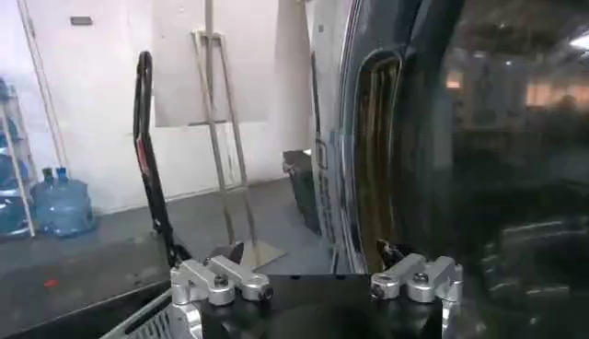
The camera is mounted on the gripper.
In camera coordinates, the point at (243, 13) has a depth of 1.31 metres.
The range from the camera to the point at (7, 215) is 1.99 metres.
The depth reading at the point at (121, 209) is 2.58 metres.
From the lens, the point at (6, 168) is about 2.01 metres away.
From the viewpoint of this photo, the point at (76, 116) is 2.40 metres away.
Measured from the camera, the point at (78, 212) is 2.04 metres away.
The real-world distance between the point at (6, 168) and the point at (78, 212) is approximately 0.55 metres.
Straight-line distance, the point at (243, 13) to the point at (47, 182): 1.84 metres.
